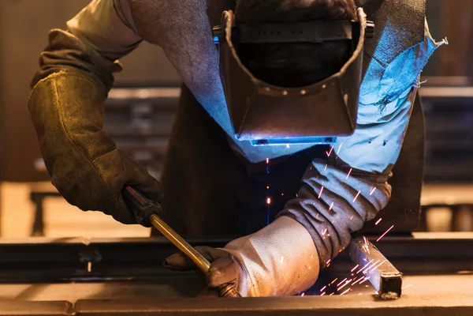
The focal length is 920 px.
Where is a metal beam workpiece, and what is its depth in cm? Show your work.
Pixel: (375, 268)
Edge pixels: (351, 239), (399, 297)
Size in pixels = sqrt((399 - 351)**2 + (297 - 239)**2) = 75 px
Physical size ~ 13.2 cm
Depth = focal length * physical size / size in pixels = 920 * 13.2 / 75 = 161.9 cm
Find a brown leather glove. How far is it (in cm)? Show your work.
Pixel: (85, 147)
Edge pixels: (44, 79), (131, 223)
Size in pixels = sqrt((131 - 44)**2 + (223 - 79)**2) = 168 px
Physical size ~ 31.9 cm
Depth = focal length * physical size / size in pixels = 920 * 31.9 / 168 = 174.7 cm
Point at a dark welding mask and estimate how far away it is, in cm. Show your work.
Pixel: (284, 103)
Edge pixels: (222, 84), (359, 82)
Size in pixels = sqrt((359 - 222)**2 + (84 - 82)**2) = 137 px
Physical size ~ 20.7 cm
Depth = focal length * physical size / size in pixels = 920 * 20.7 / 137 = 139.0 cm
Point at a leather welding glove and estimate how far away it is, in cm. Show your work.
Pixel: (262, 261)
Edge pixels: (165, 267), (317, 256)
Size in pixels = sqrt((317 - 165)**2 + (267 - 256)**2) = 152 px
Physical size ~ 27.9 cm
Depth = focal length * physical size / size in pixels = 920 * 27.9 / 152 = 168.9 cm
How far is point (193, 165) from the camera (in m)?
2.042
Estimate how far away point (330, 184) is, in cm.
176.6
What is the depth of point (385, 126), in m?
1.737
